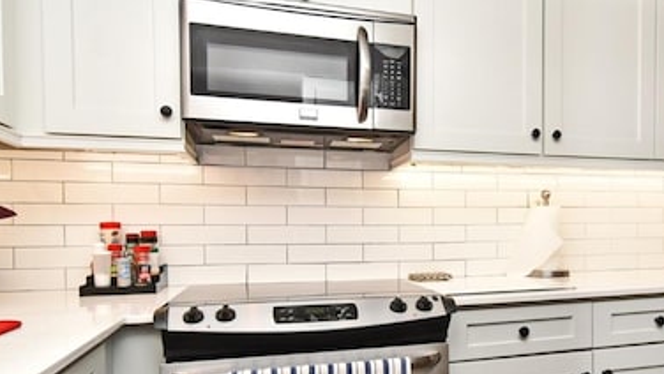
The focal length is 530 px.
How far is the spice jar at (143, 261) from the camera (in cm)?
187.9
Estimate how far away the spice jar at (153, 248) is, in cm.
193.7
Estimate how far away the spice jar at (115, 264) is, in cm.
183.0
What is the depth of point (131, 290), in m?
1.817
